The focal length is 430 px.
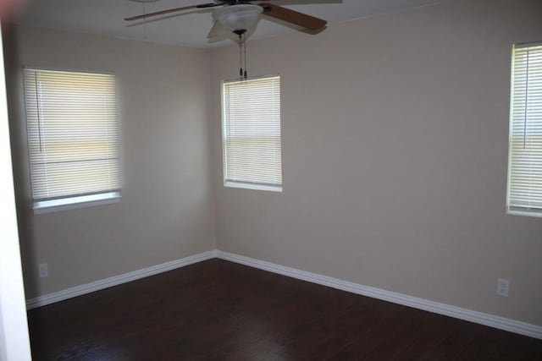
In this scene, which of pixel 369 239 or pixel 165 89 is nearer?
pixel 369 239

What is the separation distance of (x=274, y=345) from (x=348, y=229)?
1.36 m

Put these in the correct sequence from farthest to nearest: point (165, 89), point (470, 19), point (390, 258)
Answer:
point (165, 89) > point (390, 258) > point (470, 19)

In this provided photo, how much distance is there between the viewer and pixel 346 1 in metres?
3.19

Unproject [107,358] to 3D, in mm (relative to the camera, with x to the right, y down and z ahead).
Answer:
(-1133, 1229, 2984)

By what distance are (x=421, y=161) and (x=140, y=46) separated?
2980 millimetres

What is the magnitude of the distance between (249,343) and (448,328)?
1.50 meters

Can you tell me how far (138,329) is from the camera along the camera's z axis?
11.1ft

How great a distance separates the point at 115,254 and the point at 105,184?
2.36 ft

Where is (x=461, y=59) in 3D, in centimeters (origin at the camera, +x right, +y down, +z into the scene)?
(142, -90, 323)

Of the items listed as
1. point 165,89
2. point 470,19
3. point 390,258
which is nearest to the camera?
point 470,19

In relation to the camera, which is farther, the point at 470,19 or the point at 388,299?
the point at 388,299

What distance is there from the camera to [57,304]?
3.88m

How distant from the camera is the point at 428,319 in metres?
3.42

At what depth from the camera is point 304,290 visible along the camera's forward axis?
4.12 m

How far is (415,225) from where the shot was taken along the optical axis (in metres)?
3.59

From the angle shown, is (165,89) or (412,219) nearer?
(412,219)

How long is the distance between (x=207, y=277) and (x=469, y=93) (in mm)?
3028

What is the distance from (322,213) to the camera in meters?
4.21

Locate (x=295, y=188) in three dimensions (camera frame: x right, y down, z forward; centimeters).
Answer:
(25, 9, 440)

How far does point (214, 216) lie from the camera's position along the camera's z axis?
17.2 feet

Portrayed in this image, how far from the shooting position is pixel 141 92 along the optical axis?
14.6 ft

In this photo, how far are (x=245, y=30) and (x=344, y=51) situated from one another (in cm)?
193
